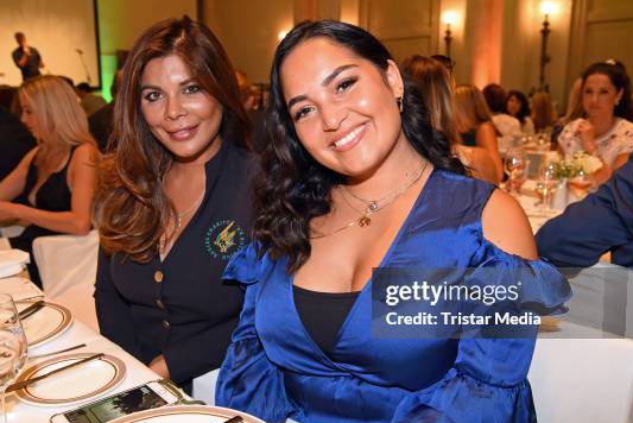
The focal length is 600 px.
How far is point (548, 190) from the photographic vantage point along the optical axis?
3.27m

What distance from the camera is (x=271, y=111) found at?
166cm

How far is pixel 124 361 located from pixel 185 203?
0.73 m

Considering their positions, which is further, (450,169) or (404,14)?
(404,14)

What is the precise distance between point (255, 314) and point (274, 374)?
180 millimetres

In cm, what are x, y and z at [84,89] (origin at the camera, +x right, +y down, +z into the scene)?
(-367, -193, 948)

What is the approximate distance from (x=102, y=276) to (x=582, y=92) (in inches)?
153

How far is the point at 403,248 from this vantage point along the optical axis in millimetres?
1362

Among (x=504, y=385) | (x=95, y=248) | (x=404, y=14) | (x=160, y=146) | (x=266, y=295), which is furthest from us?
(x=404, y=14)

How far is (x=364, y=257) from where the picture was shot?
1437 millimetres

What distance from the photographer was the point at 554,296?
130 cm

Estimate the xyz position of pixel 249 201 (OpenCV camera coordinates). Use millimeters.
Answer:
(-215, -32, 1933)

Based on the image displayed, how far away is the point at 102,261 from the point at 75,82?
1116 cm

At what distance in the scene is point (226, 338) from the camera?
189 centimetres

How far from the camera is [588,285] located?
7.20ft

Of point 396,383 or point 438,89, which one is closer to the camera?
point 396,383

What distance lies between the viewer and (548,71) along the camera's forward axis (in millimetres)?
10631

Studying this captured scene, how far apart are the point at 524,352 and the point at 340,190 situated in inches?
26.0

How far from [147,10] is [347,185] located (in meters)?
12.5

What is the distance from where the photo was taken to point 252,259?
1626mm

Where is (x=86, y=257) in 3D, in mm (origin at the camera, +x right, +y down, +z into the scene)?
(-1214, 241, 3136)

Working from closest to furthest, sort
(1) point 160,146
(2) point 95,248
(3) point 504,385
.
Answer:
(3) point 504,385
(1) point 160,146
(2) point 95,248
